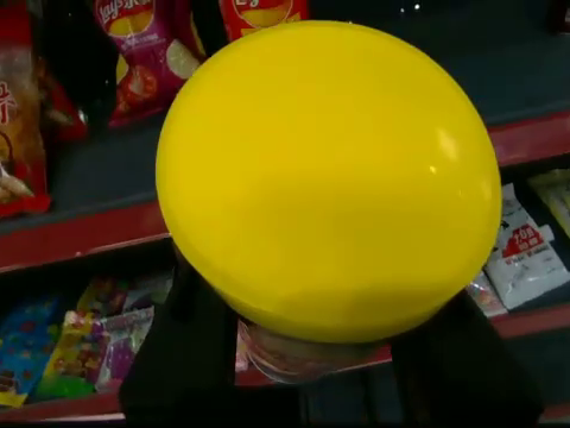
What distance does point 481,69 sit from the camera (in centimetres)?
42.8

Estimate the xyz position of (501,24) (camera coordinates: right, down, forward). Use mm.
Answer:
(281, -245, 500)

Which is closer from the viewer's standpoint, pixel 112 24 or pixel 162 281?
pixel 112 24

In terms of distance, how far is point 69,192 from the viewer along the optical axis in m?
0.41

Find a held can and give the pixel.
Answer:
(328, 177)

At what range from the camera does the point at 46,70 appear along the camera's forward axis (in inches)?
19.64

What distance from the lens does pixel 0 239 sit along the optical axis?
38.3 cm

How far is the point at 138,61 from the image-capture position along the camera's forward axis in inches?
18.21

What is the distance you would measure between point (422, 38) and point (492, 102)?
183mm

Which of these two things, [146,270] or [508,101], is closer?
[508,101]

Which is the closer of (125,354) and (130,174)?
(130,174)

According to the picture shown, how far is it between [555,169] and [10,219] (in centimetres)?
94.9

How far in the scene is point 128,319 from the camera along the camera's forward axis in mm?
716

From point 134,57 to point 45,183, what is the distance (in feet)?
0.59

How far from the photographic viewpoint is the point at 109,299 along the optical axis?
773mm

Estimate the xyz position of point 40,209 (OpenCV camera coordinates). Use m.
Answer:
(-0.250, -0.004, 0.389)

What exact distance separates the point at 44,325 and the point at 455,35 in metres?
0.89

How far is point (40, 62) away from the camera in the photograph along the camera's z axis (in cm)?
49.1
